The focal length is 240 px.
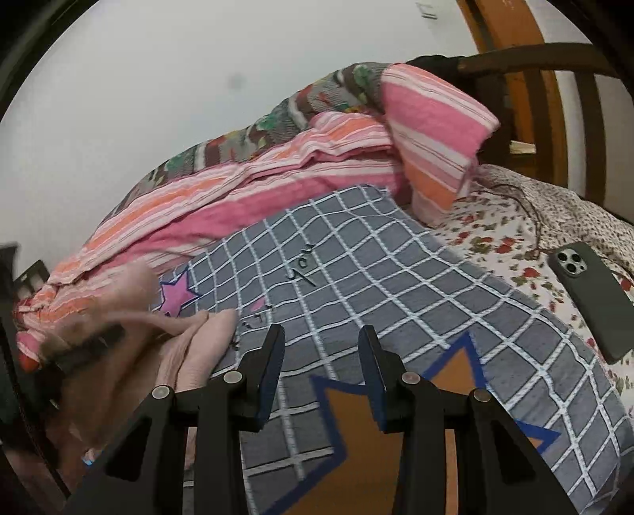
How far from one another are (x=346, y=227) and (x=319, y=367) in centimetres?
21.4

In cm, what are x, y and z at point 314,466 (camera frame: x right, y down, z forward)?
(-0.5, 11.9, 11.3)

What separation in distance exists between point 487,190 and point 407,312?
0.353 meters

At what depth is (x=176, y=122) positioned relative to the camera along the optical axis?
1.640ft

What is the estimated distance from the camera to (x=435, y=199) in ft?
1.079

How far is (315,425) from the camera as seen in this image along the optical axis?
14.0 centimetres

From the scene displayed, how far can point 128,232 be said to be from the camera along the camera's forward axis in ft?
1.361

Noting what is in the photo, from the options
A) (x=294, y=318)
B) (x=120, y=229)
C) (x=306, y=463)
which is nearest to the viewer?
(x=306, y=463)

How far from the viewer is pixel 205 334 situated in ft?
0.788

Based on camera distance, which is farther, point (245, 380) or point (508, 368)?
point (508, 368)

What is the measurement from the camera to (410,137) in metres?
0.326

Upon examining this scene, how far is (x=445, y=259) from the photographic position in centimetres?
26.6

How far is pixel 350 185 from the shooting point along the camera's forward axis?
0.421 m

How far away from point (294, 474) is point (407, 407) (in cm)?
10.1

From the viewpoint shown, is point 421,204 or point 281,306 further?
point 421,204

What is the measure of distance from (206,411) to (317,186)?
1.342ft

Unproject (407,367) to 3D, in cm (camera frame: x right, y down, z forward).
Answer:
(6.1, 7.0, 15.8)

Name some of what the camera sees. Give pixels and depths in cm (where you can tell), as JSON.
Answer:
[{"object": "dark phone", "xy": [594, 300]}, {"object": "blanket", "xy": [356, 277], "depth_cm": 29.8}, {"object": "floral sheet", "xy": [507, 221], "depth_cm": 27.3}, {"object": "sweater", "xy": [190, 349], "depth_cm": 21.8}]
